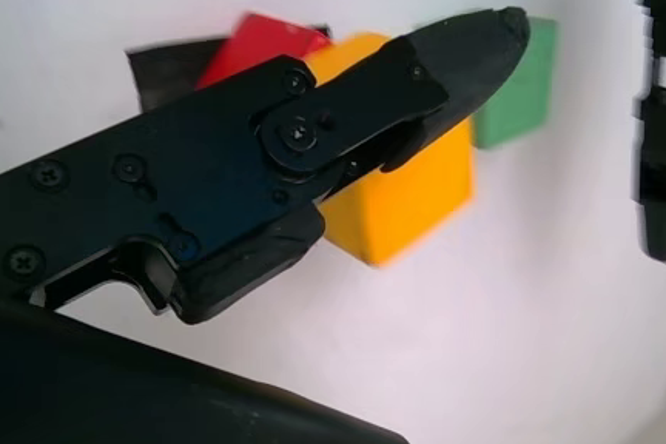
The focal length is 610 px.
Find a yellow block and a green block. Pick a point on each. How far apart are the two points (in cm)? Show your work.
Yellow block: pixel (376, 216), depth ≈ 17.4 cm
Green block: pixel (517, 108), depth ≈ 28.0 cm
Gap in the image plane ≈ 9.1 cm
Depth gap = 28.0 - 17.4 = 10.6 cm
Total distance = √(gap in the image plane² + depth gap²) = √(9.1² + 10.6²) = 14.0 cm
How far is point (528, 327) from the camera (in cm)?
50.4
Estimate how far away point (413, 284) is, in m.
0.367
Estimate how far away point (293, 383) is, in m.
0.326
